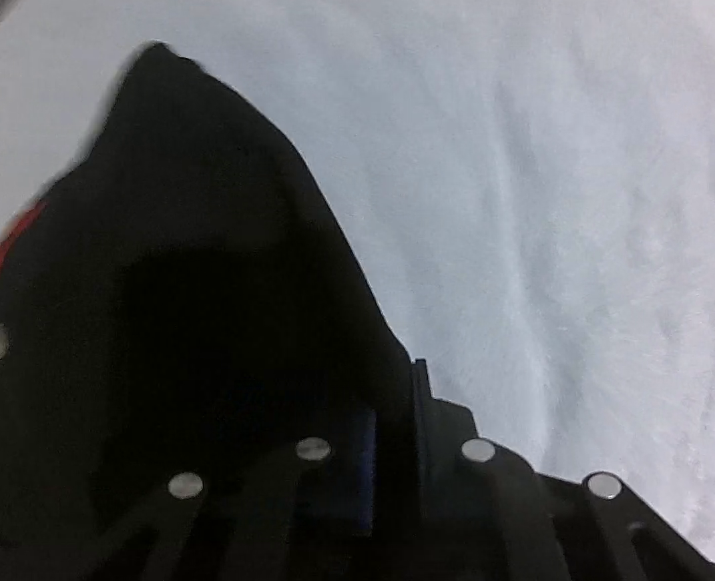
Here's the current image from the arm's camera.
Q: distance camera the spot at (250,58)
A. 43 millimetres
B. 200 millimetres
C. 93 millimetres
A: B.
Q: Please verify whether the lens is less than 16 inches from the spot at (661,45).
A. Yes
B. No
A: A.
